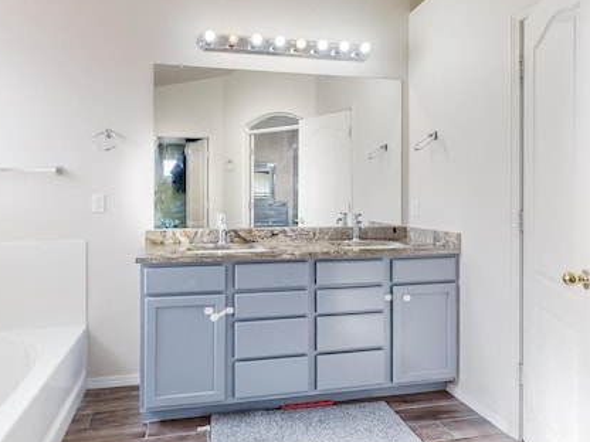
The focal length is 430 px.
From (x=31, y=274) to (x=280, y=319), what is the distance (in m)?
1.49

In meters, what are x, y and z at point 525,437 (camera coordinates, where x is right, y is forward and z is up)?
(1.05, 2.17, -0.99)

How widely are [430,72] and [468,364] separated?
1.77 metres

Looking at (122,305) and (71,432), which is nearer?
(71,432)

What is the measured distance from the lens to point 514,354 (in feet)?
7.36

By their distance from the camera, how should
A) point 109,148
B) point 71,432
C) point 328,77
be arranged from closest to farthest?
point 71,432
point 109,148
point 328,77

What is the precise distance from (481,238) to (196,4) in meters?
2.17

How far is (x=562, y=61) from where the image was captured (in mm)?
1693

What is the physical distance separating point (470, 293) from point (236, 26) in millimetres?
2144

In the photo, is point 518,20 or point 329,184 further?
point 329,184

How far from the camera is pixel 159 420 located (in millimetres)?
2229

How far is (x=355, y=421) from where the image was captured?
91.2 inches

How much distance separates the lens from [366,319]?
2.46 meters

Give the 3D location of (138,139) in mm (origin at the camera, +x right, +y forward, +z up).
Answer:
(-968, 2504, 503)

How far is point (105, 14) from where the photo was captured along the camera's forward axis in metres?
2.40

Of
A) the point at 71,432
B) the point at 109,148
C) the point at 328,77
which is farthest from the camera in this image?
the point at 328,77

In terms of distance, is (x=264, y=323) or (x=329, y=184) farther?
(x=329, y=184)

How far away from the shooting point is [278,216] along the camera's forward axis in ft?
9.42

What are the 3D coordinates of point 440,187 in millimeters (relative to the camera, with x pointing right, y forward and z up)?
(869, 2686, 211)

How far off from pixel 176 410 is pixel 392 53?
104 inches

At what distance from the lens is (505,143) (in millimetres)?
2182

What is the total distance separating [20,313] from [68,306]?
271 mm

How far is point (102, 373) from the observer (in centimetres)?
256
